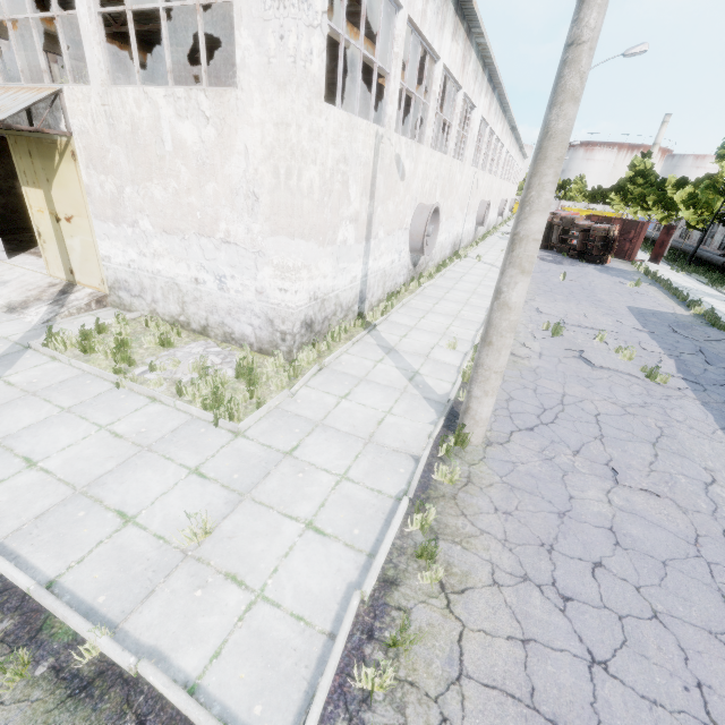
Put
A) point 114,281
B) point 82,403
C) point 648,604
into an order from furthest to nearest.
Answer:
point 114,281 > point 82,403 > point 648,604

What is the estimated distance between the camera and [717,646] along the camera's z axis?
12.9 ft

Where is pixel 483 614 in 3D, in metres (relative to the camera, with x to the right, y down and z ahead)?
(1.33, 2.78, 4.00)

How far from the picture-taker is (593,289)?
19391mm

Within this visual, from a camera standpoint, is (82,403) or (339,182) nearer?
(82,403)

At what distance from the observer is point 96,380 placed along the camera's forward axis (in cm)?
736

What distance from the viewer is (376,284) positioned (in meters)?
12.5

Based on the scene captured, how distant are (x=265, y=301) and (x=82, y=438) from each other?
4.31 metres

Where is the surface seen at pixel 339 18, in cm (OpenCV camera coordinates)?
(-73, -1086, 1145)

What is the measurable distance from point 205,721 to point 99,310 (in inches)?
427

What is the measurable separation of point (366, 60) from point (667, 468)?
1654 cm

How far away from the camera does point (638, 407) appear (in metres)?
8.46

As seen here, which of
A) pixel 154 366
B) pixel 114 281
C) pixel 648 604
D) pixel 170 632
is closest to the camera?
pixel 170 632

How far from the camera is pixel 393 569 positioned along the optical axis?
4367 mm

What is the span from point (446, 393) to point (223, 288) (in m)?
5.84

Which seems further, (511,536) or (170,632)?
(511,536)

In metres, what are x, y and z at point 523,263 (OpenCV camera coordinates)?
(2.30, -1.41, 5.17)

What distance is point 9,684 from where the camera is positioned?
306cm

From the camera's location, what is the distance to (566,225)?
96.5ft

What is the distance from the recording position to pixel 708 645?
3938 mm

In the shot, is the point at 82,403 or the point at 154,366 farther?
the point at 154,366

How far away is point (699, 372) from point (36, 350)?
1745 cm

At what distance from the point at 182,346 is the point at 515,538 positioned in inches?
324
